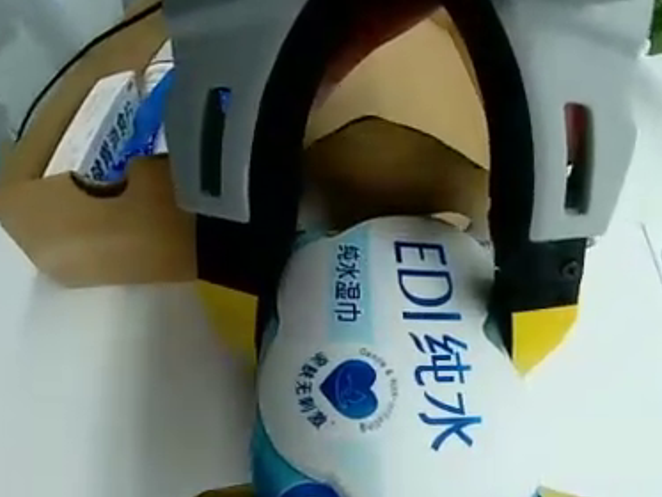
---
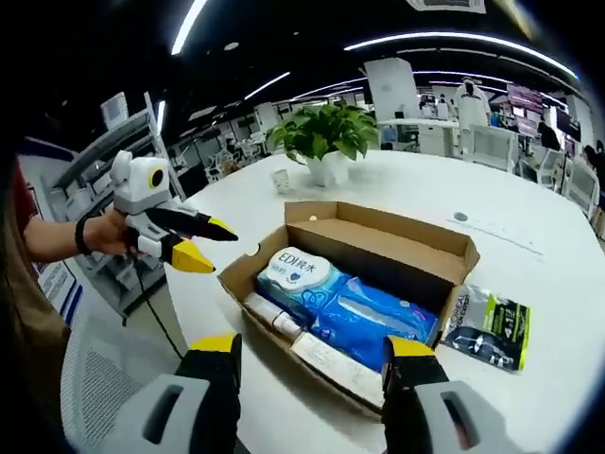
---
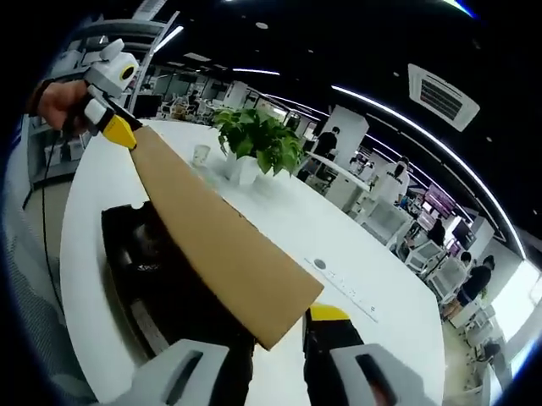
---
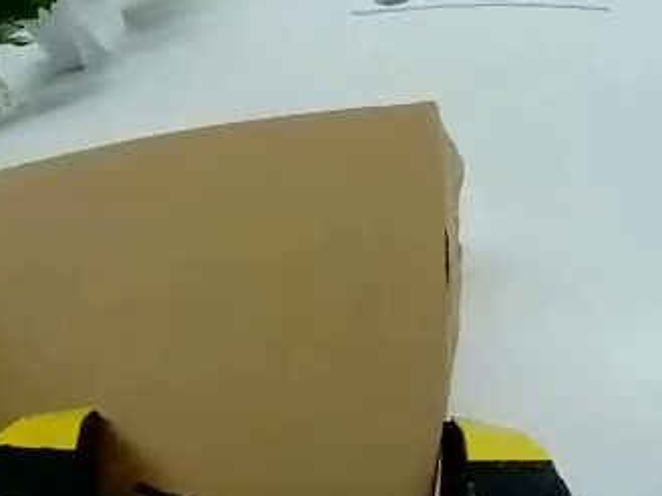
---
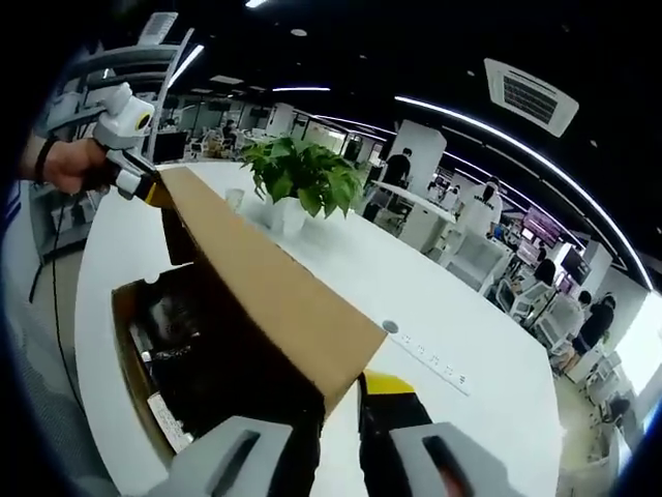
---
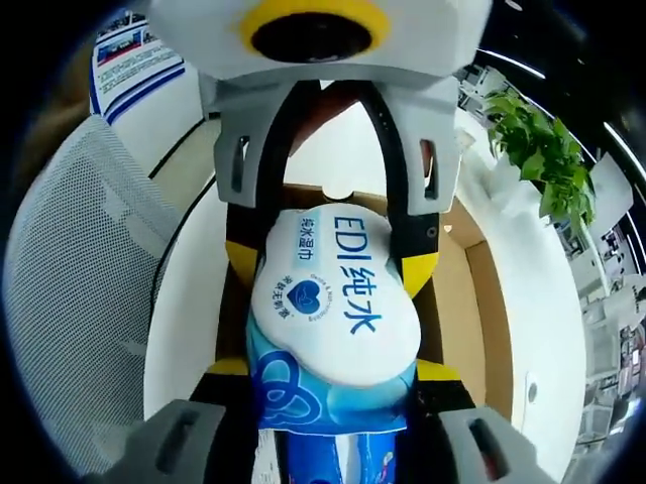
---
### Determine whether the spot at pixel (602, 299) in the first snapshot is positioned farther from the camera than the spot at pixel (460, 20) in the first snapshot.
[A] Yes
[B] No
A

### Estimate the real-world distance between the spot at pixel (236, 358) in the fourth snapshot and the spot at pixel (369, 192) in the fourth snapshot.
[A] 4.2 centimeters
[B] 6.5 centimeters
B

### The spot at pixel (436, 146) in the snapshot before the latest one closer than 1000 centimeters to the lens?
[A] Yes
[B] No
A

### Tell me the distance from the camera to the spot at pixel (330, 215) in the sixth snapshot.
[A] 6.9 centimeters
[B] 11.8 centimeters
B

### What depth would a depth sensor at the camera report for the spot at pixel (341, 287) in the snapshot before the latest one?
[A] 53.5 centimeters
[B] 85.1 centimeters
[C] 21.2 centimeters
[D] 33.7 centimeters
A

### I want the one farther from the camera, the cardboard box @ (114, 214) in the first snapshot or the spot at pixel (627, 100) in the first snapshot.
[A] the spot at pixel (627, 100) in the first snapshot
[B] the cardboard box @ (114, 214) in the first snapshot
B

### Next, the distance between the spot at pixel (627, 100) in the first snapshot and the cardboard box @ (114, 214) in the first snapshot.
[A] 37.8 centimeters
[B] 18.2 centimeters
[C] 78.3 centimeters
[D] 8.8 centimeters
B

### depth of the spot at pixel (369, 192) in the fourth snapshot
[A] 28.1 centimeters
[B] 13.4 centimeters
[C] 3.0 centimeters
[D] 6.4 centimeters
B

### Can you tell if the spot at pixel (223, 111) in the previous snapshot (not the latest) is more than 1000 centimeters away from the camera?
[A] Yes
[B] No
B

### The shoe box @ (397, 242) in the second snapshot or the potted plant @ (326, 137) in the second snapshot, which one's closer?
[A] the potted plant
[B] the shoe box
B

